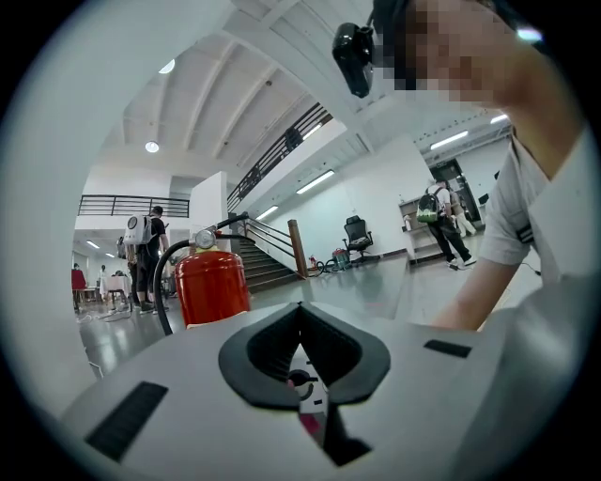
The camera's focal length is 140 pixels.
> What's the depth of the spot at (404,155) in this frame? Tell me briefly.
I'd say 8.2 ft.
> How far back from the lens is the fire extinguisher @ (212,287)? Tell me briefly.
Roughly 0.6 ft from the viewpoint.
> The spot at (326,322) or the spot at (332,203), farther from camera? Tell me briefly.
The spot at (332,203) is the more distant one.
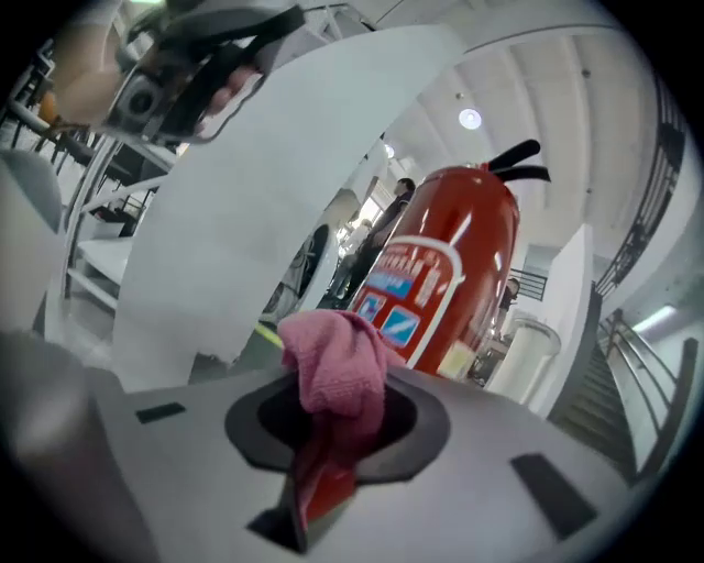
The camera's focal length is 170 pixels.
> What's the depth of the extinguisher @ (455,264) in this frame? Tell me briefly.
I'd say 0.3 ft.
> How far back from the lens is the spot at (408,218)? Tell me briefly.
Roughly 0.4 ft from the viewpoint.
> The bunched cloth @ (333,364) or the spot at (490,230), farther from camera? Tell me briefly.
The spot at (490,230) is the more distant one.
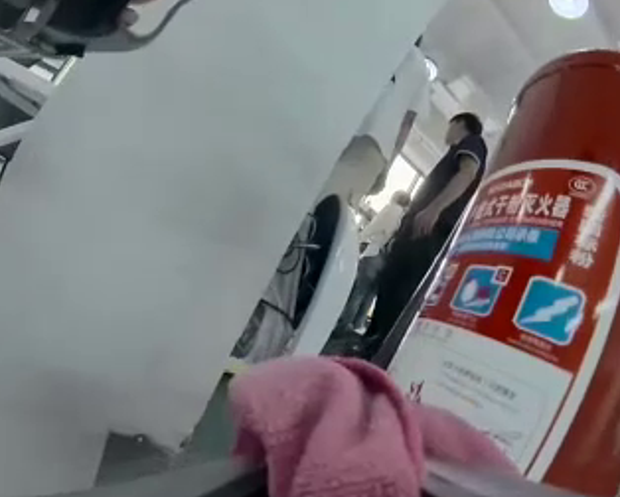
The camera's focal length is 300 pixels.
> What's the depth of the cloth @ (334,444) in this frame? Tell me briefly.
I'd say 0.2 ft.
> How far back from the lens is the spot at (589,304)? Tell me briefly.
Roughly 0.2 ft from the viewpoint.
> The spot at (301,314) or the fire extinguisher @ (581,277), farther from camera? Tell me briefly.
The spot at (301,314) is the more distant one.
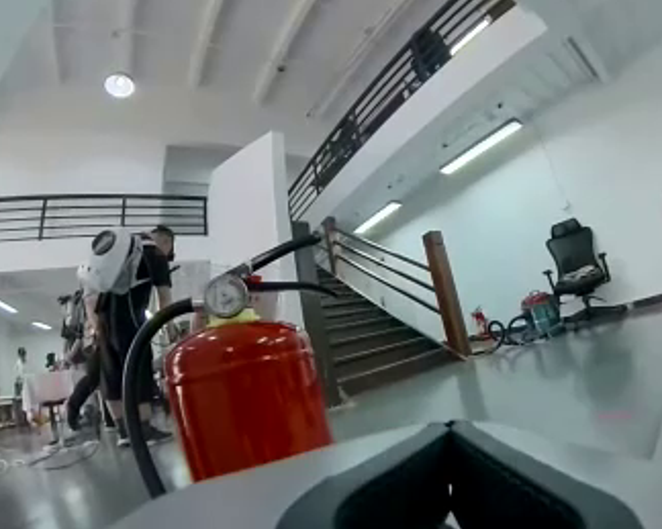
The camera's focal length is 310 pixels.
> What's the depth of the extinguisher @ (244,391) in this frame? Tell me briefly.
I'd say 0.7 ft.
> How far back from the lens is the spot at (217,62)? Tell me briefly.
Roughly 17.0 ft from the viewpoint.
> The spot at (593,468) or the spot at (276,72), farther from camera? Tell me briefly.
The spot at (276,72) is the more distant one.
